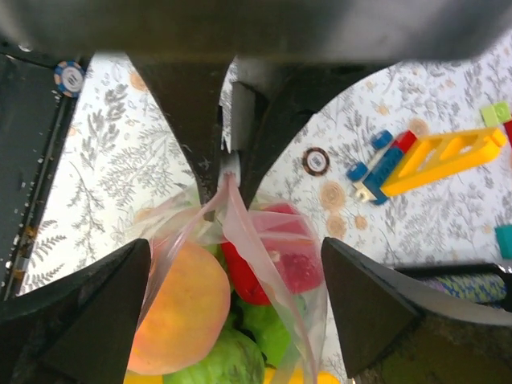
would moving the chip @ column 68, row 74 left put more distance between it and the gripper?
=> Yes
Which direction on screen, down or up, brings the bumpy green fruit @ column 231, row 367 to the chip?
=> Up
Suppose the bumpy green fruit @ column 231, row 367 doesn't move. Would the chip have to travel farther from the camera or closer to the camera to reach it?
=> Closer
